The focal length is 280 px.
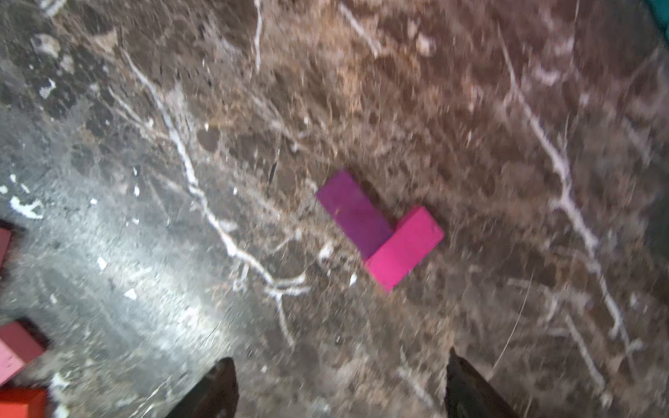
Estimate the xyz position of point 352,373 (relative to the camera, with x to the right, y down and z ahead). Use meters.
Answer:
(0.015, 0.127, 0.228)

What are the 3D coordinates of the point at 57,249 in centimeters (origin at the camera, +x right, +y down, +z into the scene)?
(-19.4, 2.6, 19.6)

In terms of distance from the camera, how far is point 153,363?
8.29 inches

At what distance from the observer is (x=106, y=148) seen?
194 mm

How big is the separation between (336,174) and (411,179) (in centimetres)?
6.3

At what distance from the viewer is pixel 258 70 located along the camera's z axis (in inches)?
7.88

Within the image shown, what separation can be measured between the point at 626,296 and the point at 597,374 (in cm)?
7.4

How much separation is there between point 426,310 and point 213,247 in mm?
178

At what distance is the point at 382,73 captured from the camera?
0.210 meters

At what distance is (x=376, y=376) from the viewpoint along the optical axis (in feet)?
0.758

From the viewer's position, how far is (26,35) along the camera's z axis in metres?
0.183

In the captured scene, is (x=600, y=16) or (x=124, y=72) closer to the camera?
(x=124, y=72)

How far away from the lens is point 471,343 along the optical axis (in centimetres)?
23.9

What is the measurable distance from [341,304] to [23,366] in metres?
0.220

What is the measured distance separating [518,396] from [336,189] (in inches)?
9.68

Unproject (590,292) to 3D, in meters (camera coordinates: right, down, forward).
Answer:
(0.234, 0.071, 0.248)

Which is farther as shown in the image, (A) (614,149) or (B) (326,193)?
(A) (614,149)

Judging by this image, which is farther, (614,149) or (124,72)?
(614,149)

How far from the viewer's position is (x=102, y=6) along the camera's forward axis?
18.6 cm

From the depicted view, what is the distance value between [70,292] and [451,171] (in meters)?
0.296

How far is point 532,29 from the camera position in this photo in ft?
0.722
